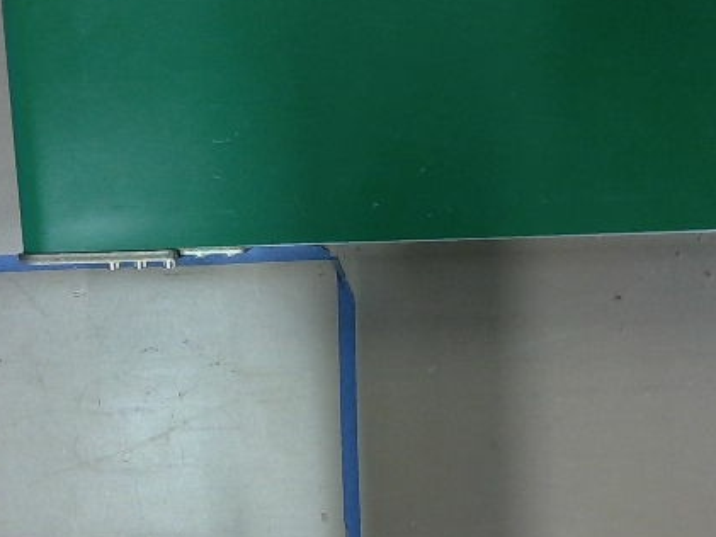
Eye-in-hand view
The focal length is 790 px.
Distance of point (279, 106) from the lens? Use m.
Approximately 0.385 m.
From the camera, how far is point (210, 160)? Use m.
Approximately 0.385 m.
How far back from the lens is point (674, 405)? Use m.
Approximately 0.485 m.
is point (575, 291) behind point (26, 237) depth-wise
Yes.
